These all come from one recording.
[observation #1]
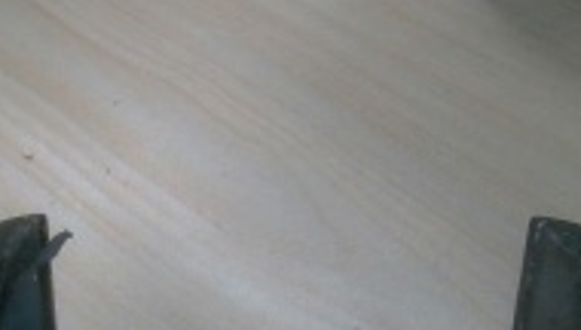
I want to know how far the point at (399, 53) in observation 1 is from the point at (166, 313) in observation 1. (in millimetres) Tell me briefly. ~85 mm
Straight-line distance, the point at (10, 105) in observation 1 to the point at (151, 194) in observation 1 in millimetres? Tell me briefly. About 45 mm.
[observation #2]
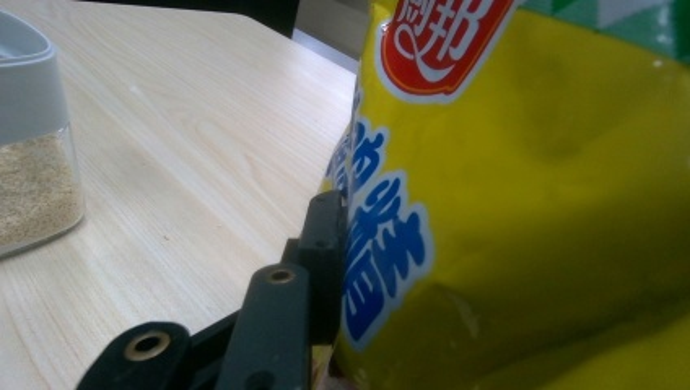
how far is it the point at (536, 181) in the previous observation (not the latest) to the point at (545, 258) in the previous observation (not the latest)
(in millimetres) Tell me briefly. Around 65 mm, point to point.
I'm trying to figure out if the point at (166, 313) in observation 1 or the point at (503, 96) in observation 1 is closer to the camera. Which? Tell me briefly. Pretty sure it's the point at (166, 313) in observation 1.
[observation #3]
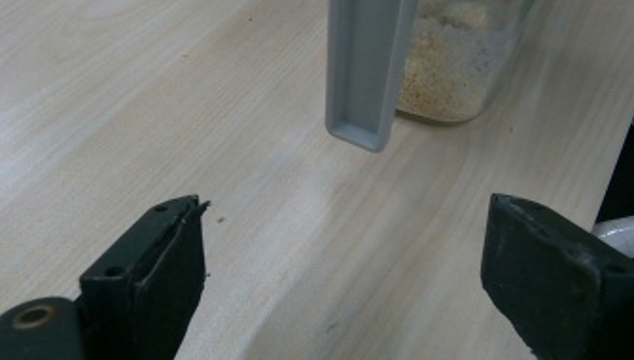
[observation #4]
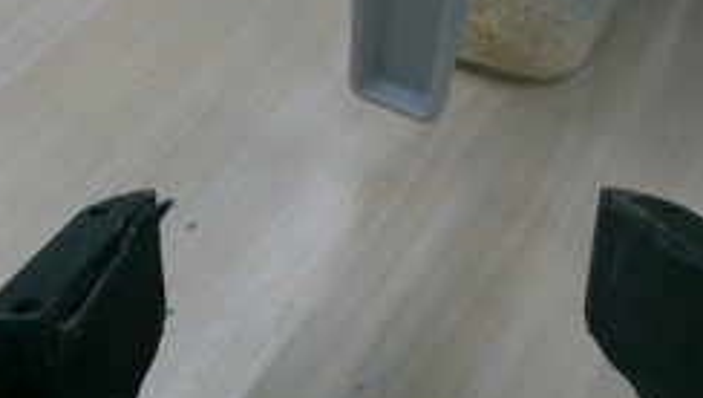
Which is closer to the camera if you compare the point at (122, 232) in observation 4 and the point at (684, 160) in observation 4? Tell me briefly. The point at (122, 232) in observation 4 is closest.
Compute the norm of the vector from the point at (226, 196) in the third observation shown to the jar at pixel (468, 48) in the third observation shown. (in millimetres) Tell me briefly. About 103 mm, straight-line.
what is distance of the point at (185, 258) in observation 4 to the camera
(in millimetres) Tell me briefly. 150 mm or so.
